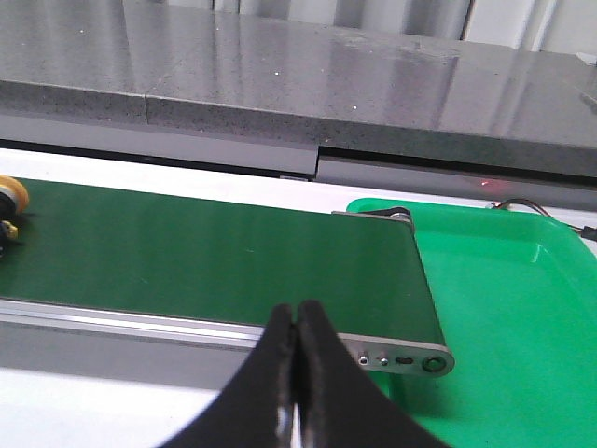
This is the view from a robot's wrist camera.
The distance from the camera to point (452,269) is 49.4 cm.
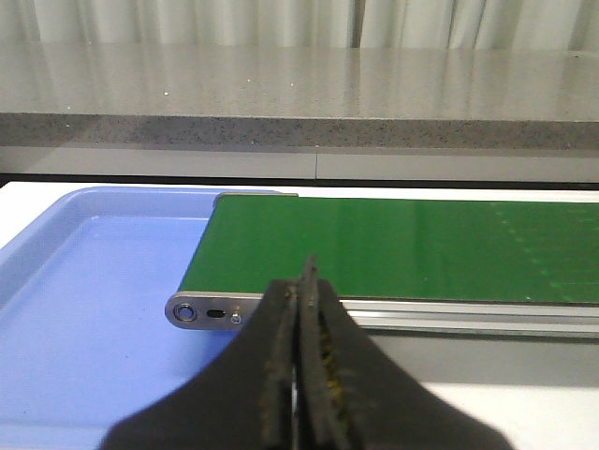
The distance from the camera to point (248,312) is 30.1 cm.
